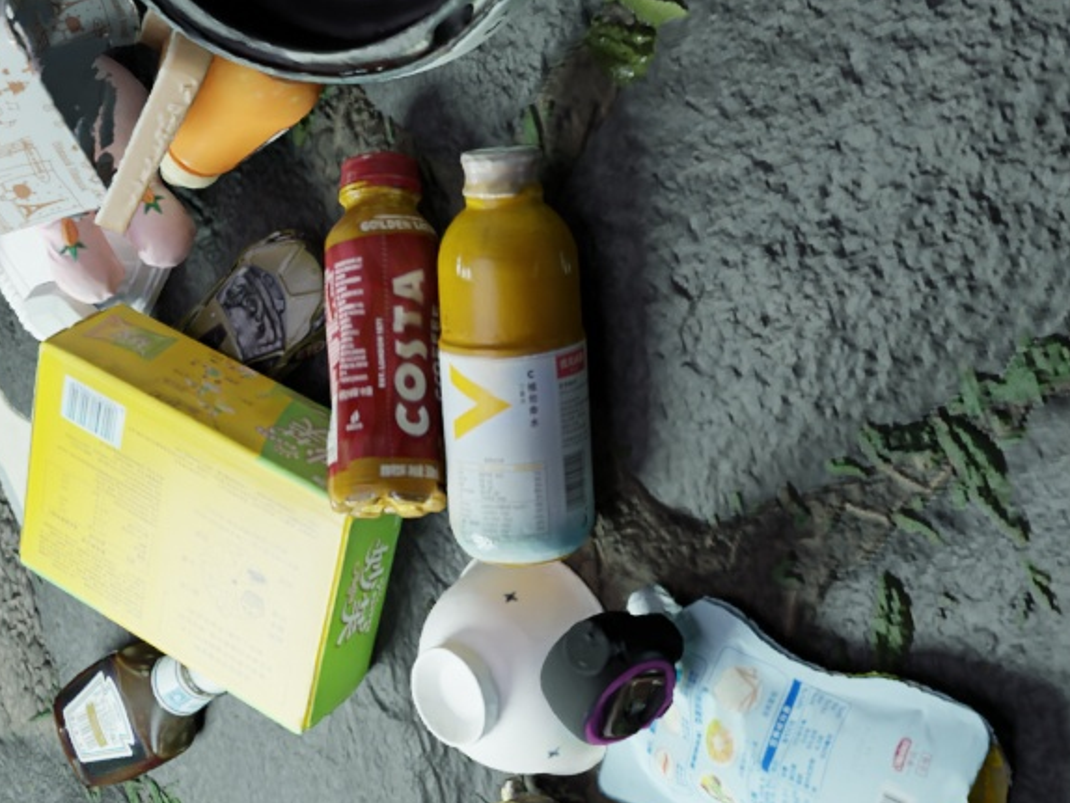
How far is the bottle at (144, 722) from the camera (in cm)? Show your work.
Endpoints: (79, 778), (217, 692)
True size ≈ 10.4 cm
Size in pixels = √((217 - 79)² + (778 - 692)²) = 163 px
Focal length ≈ 1710 px
Distance = focal length × true size / size in pixels = 1710 × 10.4 / 163 = 109.1 cm
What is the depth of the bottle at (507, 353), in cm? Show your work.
Endpoints: (499, 147), (525, 565)
True size ≈ 19.3 cm
Size in pixels = √((525 - 499)² + (565 - 147)²) = 419 px
Distance = focal length × true size / size in pixels = 1710 × 19.3 / 419 = 78.8 cm
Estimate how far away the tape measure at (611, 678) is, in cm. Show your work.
Endpoints: (539, 678), (677, 678)
True size ≈ 6.0 cm
Size in pixels = 677 - 539 = 138 px
Distance = focal length × true size / size in pixels = 1710 × 6.0 / 138 = 74.3 cm
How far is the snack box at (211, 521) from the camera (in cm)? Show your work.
Endpoints: (31, 412), (382, 611)
True size ≈ 22.1 cm
Size in pixels = √((382 - 31)² + (611 - 412)²) = 403 px
Distance = focal length × true size / size in pixels = 1710 × 22.1 / 403 = 93.8 cm
